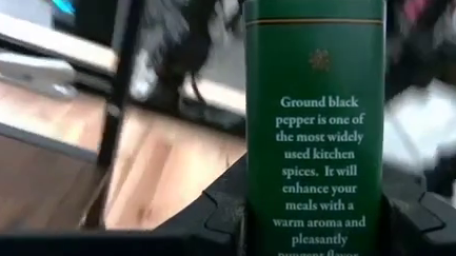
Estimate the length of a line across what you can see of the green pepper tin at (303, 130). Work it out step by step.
Physical size ~ 2.8 cm
Opposite edges: (246, 130), (382, 130)
Size in pixels = 382 - 246 = 136 px
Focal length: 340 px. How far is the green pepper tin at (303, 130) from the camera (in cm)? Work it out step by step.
Depth = focal length * physical size / size in pixels = 340 * 2.8 / 136 = 7.0 cm
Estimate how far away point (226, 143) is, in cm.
63.2
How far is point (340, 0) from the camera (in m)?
0.067
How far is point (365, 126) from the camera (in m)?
0.068
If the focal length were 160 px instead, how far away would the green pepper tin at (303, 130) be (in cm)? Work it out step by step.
Depth = focal length * physical size / size in pixels = 160 * 2.8 / 136 = 3.3 cm
